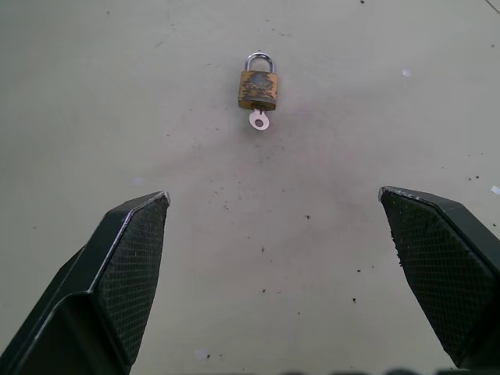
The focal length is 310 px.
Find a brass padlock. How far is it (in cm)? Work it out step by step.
Position in the image: (258, 95)
Edge pixels: (240, 89), (276, 92)
Size in the image = sqrt((276 - 240)^2 + (92 - 89)^2) = 36 px
Actual size ≈ 2.2 cm
Depth = focal length * actual size / size in the image = 310 * 2.2 / 36 = 18.9 cm
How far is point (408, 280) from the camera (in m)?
0.087
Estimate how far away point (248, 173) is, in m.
0.180
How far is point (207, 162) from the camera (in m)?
0.182
